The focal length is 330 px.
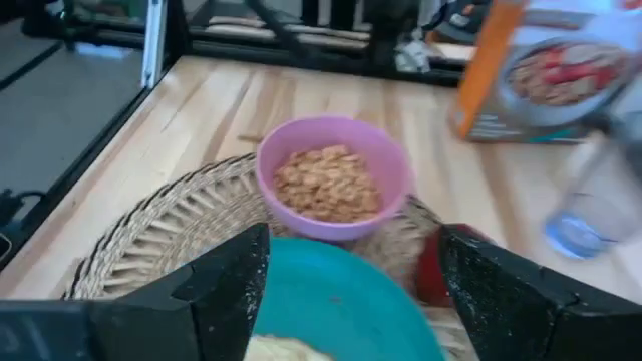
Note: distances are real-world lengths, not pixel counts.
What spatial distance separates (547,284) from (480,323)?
0.075ft

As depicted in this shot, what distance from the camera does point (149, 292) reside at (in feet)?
0.200

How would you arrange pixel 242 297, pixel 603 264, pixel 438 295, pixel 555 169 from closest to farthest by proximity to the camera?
pixel 242 297
pixel 438 295
pixel 603 264
pixel 555 169

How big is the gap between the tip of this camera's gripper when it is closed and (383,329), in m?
0.195

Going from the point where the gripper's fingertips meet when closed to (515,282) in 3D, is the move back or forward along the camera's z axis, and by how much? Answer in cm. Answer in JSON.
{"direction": "back", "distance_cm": 4.0}

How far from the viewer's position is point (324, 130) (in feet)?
1.242

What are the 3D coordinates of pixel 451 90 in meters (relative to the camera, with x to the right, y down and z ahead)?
(0.229, -0.164, 0.587)

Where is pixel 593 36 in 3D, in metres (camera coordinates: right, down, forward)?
(0.307, -0.166, 0.369)

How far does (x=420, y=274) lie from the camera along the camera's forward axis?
10.97 inches

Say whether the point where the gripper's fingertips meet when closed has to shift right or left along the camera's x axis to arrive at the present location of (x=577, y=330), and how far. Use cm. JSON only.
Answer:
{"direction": "right", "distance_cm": 3.2}

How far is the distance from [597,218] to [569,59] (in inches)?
7.63

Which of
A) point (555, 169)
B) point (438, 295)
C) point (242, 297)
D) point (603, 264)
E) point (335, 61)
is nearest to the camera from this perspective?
point (242, 297)

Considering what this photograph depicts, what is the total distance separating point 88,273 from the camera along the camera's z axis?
29.5 cm

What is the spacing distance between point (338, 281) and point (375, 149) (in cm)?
15.3

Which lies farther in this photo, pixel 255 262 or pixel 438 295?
pixel 438 295

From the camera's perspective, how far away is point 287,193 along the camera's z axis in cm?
34.1

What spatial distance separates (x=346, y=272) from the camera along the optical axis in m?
0.290

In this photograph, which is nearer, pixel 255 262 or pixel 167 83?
pixel 255 262

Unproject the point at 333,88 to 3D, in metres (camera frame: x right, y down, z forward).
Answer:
(0.015, -0.160, 0.560)

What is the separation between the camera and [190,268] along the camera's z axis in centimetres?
7.2

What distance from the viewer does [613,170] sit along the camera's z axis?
30.1 cm

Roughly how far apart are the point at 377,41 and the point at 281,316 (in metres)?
0.466

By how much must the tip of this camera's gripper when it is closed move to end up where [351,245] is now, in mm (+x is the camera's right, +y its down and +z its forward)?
(17, 47, 231)

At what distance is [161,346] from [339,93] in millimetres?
532

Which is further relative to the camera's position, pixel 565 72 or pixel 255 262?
pixel 565 72

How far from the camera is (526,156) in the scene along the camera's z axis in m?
0.474

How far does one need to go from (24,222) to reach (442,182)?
0.471 meters
